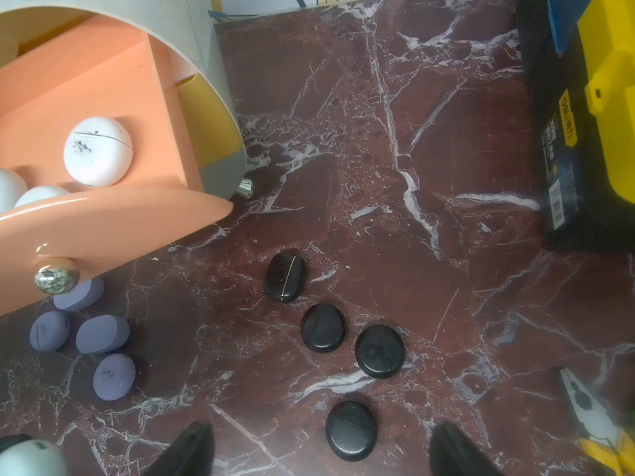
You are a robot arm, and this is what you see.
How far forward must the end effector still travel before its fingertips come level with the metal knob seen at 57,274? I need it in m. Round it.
About 0.10 meters.
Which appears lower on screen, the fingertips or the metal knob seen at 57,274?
The fingertips.
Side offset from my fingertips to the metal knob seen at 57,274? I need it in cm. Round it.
16 centimeters left.
